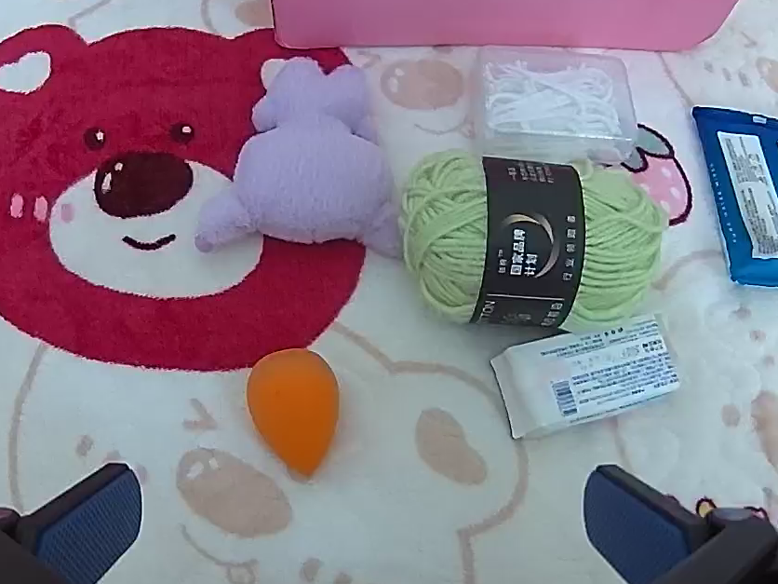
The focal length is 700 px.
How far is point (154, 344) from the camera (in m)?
0.32
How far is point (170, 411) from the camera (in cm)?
30.4
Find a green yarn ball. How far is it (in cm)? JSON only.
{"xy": [527, 238], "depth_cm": 27.6}
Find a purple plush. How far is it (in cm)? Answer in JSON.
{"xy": [303, 173], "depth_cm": 32.0}
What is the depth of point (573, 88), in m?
0.36
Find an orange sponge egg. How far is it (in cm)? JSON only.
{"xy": [296, 420], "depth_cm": 28.6}
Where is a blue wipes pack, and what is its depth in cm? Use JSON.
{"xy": [773, 201], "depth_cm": 34.1}
